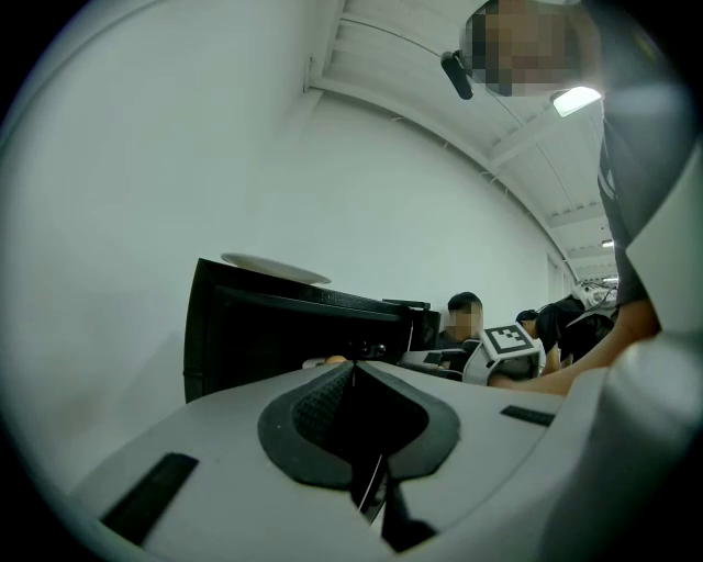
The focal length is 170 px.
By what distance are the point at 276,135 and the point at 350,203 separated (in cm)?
73.5

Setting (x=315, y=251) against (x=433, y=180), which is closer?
(x=315, y=251)

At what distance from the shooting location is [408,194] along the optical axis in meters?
1.136

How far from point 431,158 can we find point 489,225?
2.936 feet

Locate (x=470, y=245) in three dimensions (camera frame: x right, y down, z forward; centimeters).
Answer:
(104.4, -30.6, 128.8)

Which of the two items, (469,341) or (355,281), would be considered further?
(355,281)

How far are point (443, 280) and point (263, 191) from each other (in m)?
1.381

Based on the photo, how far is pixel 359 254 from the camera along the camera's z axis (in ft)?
3.341

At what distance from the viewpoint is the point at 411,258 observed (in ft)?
3.656

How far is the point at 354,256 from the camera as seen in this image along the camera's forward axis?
1009 mm

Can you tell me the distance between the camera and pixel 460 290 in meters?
1.232

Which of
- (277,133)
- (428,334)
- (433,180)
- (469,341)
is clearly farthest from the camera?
(433,180)

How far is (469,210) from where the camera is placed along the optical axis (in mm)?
1313

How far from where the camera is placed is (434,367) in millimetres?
188

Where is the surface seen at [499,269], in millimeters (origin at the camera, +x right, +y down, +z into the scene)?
(1511, -104, 1397)

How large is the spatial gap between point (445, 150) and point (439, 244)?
41.77 inches

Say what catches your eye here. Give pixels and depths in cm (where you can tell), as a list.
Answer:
- fridge (275, 329)
- top plate (275, 267): 15.5 cm

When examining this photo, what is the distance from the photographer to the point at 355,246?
1013mm
